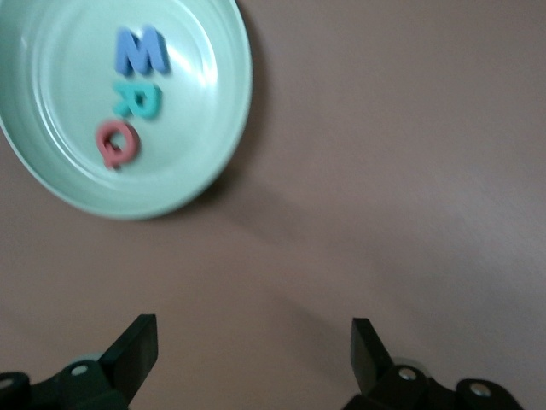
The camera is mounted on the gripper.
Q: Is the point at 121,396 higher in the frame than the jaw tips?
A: No.
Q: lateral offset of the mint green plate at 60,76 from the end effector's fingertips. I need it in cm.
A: It comes to 15.7 cm left.
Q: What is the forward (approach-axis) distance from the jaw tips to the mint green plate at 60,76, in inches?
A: About 4.1 in along the axis.
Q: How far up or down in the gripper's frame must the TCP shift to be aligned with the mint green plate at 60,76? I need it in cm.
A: It's 15.6 cm up.
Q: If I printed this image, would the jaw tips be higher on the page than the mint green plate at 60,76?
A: No.
